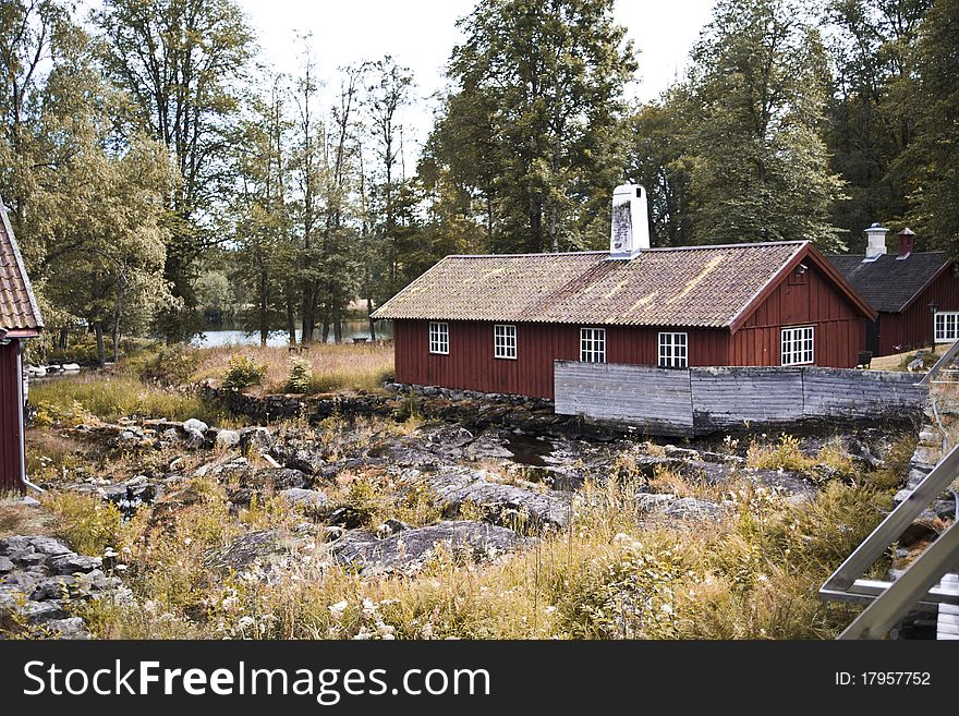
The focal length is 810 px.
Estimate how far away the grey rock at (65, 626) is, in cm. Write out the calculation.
Edges: (46, 628), (87, 628)
Real span ≈ 35.4 cm
Apparent span = 87 − 46 = 41 px
Depth = focal length × real span / apparent span = 810 × 35.4 / 41 = 699.4 cm
